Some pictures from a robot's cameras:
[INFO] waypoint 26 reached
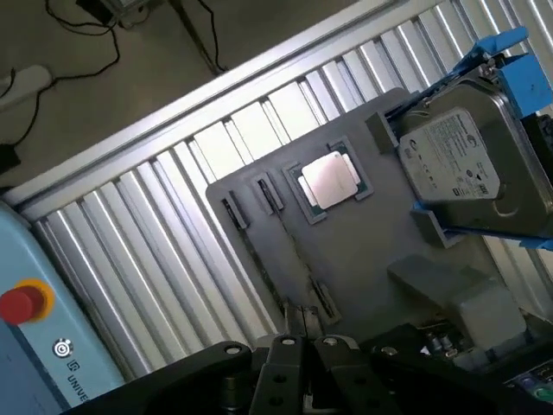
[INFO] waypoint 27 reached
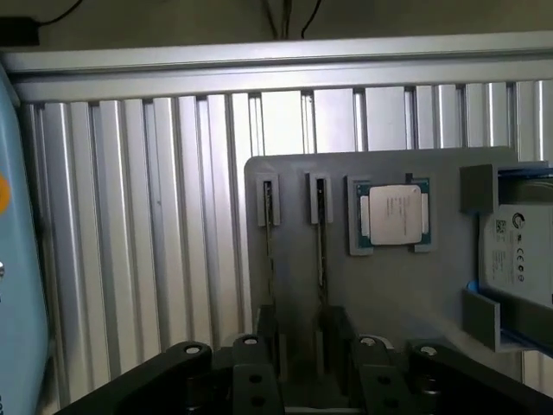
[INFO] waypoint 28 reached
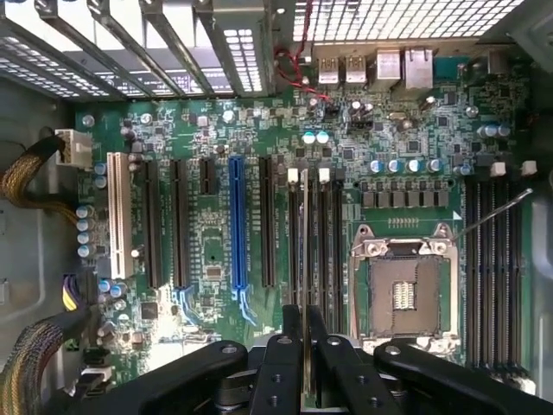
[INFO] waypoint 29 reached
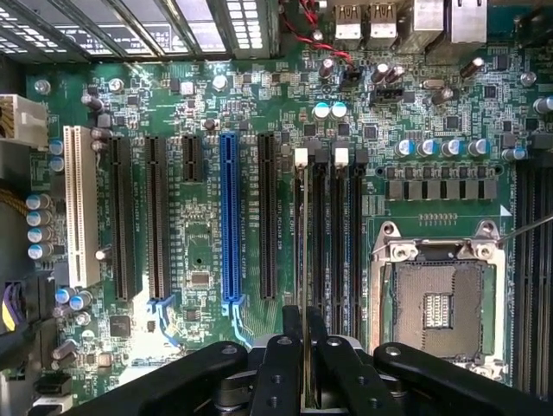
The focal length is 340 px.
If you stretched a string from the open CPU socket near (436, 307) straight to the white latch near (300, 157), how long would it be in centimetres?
As the crow flies, the open CPU socket near (436, 307) to the white latch near (300, 157) is 11.5 cm.
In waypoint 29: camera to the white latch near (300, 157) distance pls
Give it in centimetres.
The white latch near (300, 157) appears at a camera distance of 17.1 cm.
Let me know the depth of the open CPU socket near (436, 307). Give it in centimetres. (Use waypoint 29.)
The camera depth at the open CPU socket near (436, 307) is 19.0 cm.
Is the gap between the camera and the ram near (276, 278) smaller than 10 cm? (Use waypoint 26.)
No
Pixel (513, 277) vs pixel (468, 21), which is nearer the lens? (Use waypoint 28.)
When pixel (513, 277) and pixel (468, 21) are compared by distance to the camera, the closer is pixel (468, 21).
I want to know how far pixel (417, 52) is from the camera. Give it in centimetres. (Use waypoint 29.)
The depth of pixel (417, 52) is 18.2 cm.
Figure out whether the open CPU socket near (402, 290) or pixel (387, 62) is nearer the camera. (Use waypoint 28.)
The nearer to the camera, of pixel (387, 62) and the open CPU socket near (402, 290), is pixel (387, 62).
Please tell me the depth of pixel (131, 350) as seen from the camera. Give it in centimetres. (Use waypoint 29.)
The distance between the lens and pixel (131, 350) is 19.6 cm.
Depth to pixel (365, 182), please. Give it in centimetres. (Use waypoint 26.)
Judging by eye, pixel (365, 182) is 30.4 cm from the camera.
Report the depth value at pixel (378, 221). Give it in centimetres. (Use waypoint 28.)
From the lens, pixel (378, 221) is about 23.7 cm away.
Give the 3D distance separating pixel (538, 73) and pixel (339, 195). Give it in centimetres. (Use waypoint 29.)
Pixel (339, 195) lies at a distance from pixel (538, 73) of about 12.9 cm.
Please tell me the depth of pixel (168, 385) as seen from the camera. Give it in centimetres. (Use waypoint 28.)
The camera depth at pixel (168, 385) is 8.1 cm.
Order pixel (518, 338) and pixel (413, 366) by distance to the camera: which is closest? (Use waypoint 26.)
Of the two, pixel (518, 338) and pixel (413, 366), the one nearest the camera is pixel (413, 366).
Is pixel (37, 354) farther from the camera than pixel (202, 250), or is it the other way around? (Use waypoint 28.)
Comparing pixel (202, 250) and pixel (37, 354), the more distant object is pixel (202, 250).
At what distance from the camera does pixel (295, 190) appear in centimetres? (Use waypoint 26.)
Pixel (295, 190) lies at roughly 30.4 cm from the camera.
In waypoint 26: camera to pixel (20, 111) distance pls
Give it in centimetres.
Pixel (20, 111) lies at roughly 116.4 cm from the camera.
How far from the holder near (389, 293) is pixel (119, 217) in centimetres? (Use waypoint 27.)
Pixel (119, 217) and the holder near (389, 293) sit about 21.0 cm from each other.
